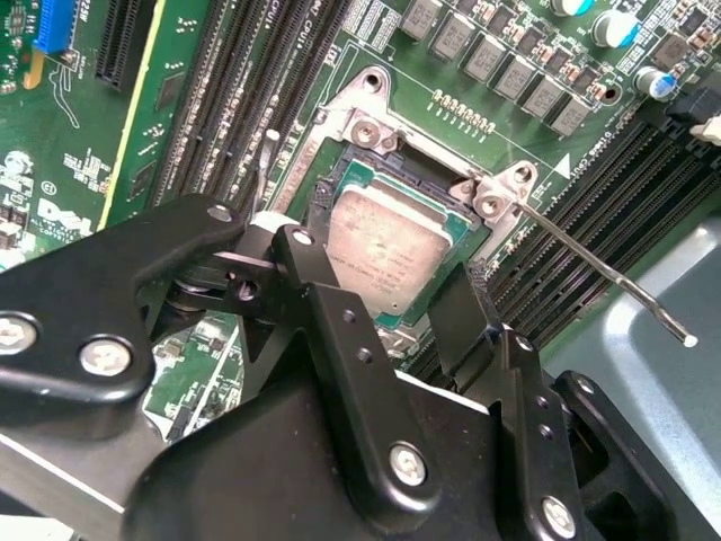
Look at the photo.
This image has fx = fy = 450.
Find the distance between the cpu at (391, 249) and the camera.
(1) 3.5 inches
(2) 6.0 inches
2
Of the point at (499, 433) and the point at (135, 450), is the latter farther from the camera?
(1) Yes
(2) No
2
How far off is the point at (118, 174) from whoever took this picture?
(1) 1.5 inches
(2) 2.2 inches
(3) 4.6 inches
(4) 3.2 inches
3
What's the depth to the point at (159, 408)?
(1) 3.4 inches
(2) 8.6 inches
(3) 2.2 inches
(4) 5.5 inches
2
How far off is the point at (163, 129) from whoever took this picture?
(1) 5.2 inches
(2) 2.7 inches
1
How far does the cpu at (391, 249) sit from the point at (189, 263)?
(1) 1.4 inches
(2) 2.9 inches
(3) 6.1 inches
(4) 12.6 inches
2
